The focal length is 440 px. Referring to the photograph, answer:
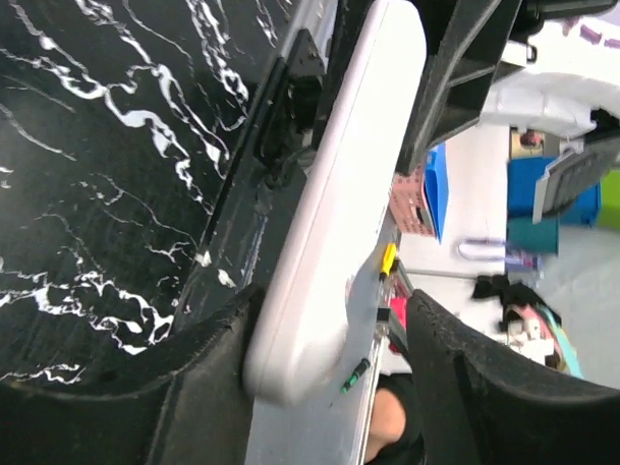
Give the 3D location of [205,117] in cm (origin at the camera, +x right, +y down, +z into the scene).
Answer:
(-9.1, -10.1, 39.3)

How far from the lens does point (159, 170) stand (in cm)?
34.7

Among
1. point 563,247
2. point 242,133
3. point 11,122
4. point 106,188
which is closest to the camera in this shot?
point 11,122

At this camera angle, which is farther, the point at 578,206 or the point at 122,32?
the point at 578,206

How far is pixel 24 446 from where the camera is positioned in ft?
0.14

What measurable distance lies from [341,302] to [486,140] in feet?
9.88

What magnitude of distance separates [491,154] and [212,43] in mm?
2718

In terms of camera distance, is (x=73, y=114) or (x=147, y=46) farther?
(x=147, y=46)

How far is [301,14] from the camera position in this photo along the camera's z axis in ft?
1.80

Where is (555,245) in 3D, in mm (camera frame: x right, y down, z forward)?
(1422, 76, 2442)

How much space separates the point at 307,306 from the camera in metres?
0.11

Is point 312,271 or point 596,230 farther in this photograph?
point 596,230

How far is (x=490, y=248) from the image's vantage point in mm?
2463

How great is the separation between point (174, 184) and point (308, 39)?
29.9cm

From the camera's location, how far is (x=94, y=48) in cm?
29.4

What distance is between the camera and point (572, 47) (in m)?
0.33

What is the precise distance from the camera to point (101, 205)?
301mm

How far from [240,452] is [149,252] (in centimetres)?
25.0

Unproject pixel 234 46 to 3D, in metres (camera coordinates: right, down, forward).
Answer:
(-0.071, -0.179, 0.428)

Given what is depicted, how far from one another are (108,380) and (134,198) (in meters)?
0.27

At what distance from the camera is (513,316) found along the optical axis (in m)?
2.21

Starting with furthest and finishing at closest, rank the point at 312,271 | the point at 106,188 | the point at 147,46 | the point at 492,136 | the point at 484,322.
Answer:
the point at 492,136 > the point at 484,322 > the point at 147,46 > the point at 106,188 > the point at 312,271

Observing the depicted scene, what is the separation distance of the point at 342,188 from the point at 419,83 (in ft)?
0.18
